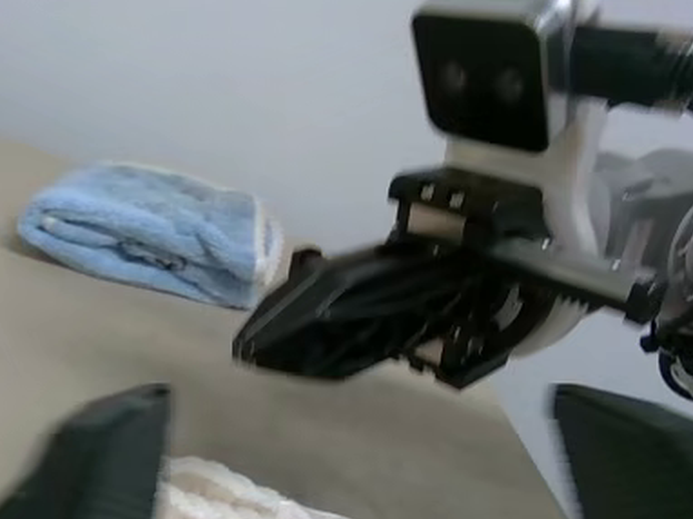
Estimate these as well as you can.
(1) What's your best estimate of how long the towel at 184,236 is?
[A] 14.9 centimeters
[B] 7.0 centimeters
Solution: A
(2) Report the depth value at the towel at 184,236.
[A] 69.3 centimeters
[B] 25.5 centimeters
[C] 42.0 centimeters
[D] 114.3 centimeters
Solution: C
